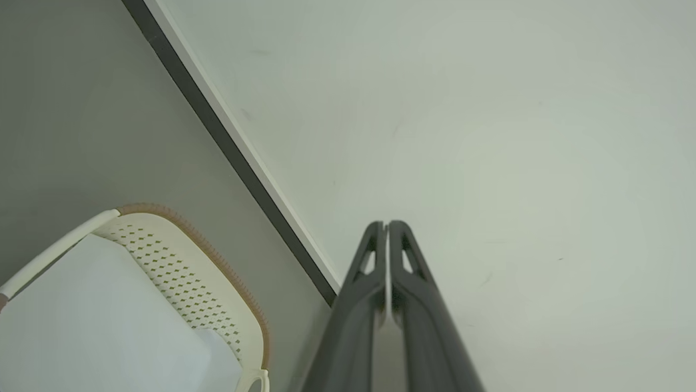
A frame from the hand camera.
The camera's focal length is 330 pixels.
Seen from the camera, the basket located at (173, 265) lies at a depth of 45.9 centimetres.
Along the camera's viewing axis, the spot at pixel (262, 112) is 65.8 centimetres out.
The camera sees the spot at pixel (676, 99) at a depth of 46.0 centimetres.
